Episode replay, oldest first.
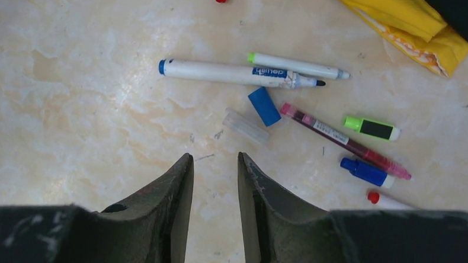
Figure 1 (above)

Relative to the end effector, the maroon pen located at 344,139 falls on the right.
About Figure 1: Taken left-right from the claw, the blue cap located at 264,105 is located 0.038 metres right.
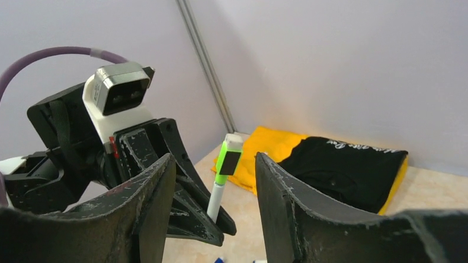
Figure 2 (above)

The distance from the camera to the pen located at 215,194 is 0.202 metres.
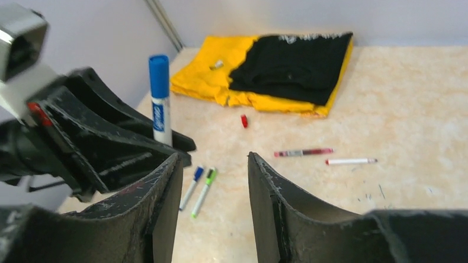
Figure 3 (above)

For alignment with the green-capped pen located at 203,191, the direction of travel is left.
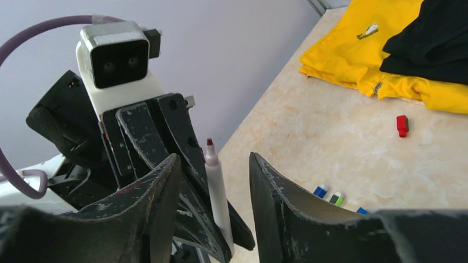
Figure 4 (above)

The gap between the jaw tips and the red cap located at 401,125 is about 0.355 metres.
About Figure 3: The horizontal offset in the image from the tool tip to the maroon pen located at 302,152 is 0.168 metres right.
